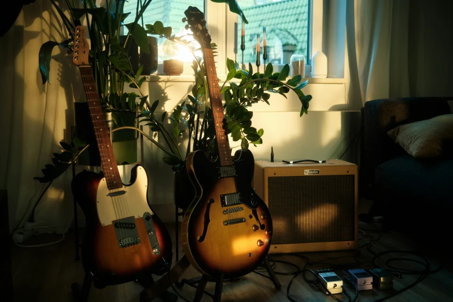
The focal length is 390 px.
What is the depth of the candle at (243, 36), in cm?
209.4
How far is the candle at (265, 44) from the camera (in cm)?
209.4
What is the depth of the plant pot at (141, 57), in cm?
201.4
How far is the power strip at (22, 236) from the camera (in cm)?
189.1
